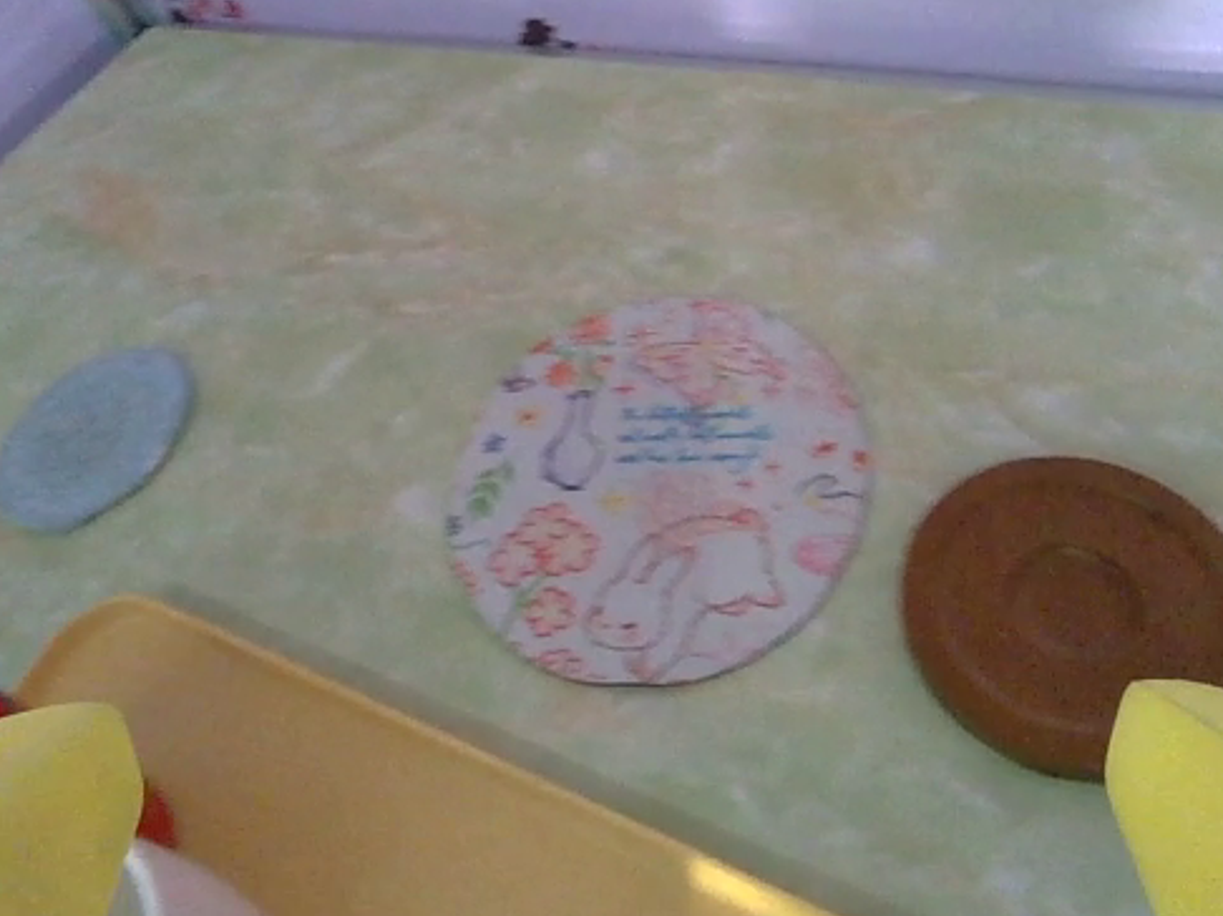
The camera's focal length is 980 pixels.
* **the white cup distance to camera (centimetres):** 23.8
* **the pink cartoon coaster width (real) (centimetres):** 16.9
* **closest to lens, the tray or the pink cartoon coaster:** tray
